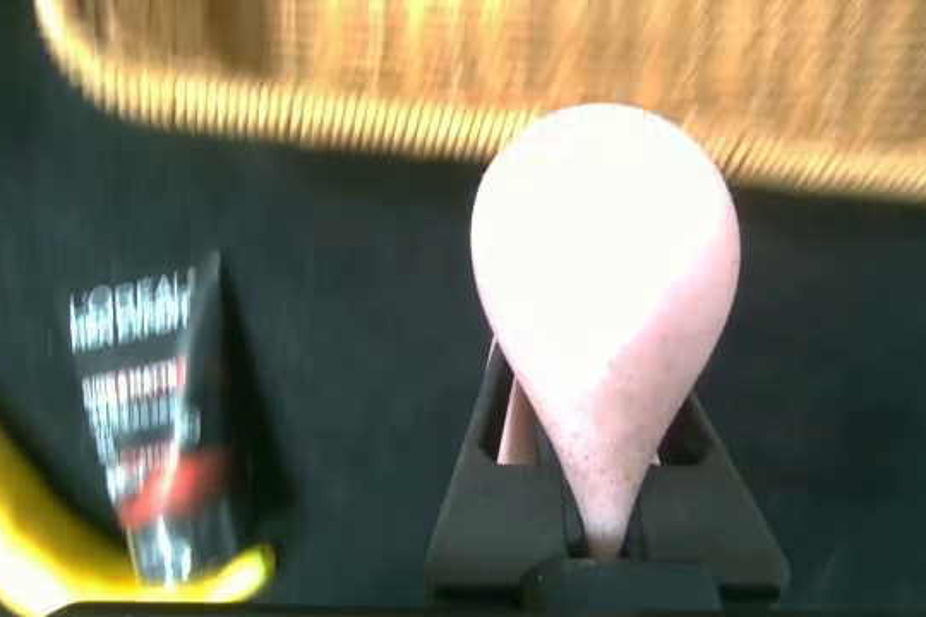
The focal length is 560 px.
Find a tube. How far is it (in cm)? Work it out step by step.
Pixel: (146, 324)
Opposite edges: (90, 426), (225, 416)
Apparent size = √((225 - 90)² + (426 - 416)²) = 135 px
True size ≈ 5.3 cm
Distance = focal length · true size / apparent size = 560 · 5.3 / 135 = 22.0 cm
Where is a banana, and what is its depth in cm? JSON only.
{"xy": [55, 566], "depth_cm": 24.7}
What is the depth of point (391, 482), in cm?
25.9
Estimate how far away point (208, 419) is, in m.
0.226
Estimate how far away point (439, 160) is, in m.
0.218
